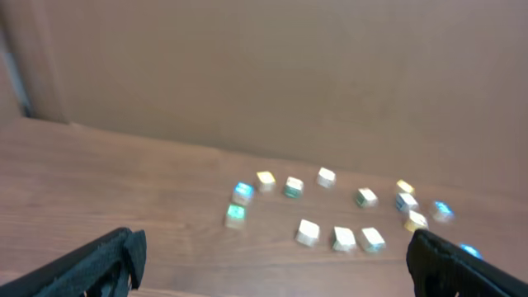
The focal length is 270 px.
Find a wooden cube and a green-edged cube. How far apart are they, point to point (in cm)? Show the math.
Wooden cube: at (307, 238), depth ≈ 49.0 cm
Green-edged cube: at (235, 215), depth ≈ 48.9 cm
Offset across the image ≈ 13.7 cm
Depth offset = 49.0 − 48.9 = 0.1 cm
Straight-line distance = √(offset across the image² + depth offset²) = √(13.7² + 0.1²) = 13.7 cm
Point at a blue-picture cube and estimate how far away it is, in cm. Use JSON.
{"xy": [242, 193], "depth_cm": 54.0}
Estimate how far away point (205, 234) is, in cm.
48.0
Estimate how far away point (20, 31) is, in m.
0.59
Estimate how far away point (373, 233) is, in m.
0.52
